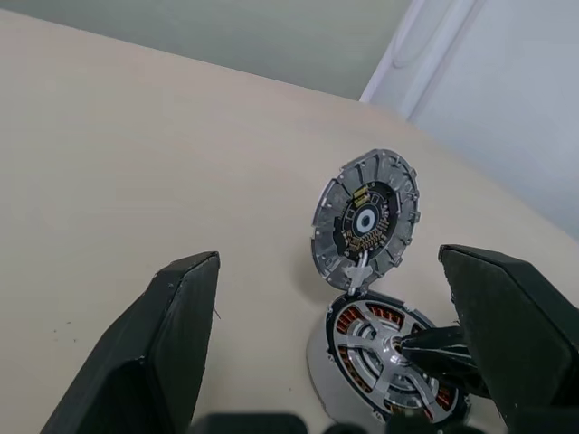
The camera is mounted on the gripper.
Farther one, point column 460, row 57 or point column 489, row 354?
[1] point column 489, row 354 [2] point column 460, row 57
[2]
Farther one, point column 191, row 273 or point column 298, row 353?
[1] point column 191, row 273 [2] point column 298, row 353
[2]
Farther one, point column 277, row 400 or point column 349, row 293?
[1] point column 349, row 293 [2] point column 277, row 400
[1]
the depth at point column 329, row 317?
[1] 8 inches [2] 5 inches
[1]
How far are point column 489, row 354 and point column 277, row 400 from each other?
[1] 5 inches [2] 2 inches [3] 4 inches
[1]
